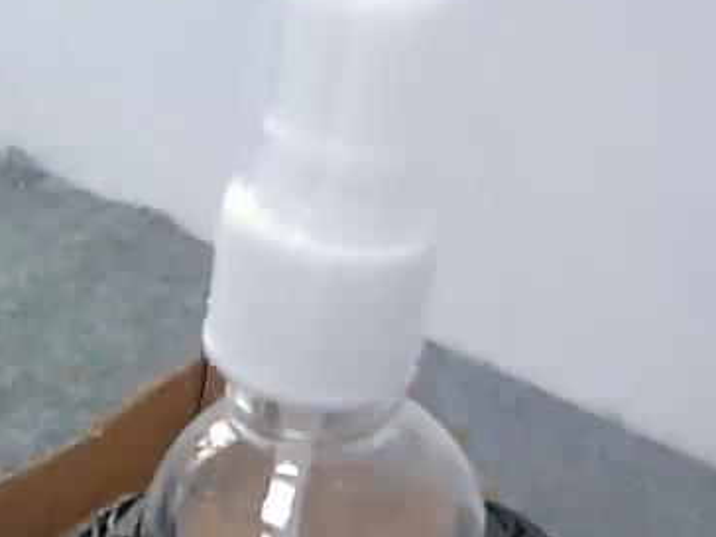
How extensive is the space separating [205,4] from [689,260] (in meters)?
0.286

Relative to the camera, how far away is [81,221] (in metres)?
0.539

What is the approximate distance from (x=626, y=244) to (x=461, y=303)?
0.313 feet

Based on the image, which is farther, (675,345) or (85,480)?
(675,345)

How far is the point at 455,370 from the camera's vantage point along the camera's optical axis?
48.9 centimetres

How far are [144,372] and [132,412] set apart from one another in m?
0.093

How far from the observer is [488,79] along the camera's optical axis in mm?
445

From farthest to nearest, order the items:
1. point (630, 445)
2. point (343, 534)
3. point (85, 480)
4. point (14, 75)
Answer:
1. point (14, 75)
2. point (630, 445)
3. point (85, 480)
4. point (343, 534)

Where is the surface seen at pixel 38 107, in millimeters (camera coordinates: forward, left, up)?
(569, 203, 102)

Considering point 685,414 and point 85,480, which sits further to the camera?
point 685,414

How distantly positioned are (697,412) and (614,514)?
8.2 cm

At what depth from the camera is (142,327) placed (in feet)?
1.517

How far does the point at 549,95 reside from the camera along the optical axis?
436 mm

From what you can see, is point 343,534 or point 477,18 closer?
point 343,534

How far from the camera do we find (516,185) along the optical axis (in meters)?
0.459

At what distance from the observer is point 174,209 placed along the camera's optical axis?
555 mm

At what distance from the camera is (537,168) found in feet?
1.481

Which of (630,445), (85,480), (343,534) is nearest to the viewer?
(343,534)

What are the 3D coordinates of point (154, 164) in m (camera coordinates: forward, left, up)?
(0.548, 0.125, 0.064)

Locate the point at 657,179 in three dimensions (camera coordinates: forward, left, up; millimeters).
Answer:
(431, -142, 41)

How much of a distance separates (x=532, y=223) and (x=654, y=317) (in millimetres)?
78

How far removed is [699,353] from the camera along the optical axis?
45.2cm

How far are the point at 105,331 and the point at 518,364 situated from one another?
225 mm
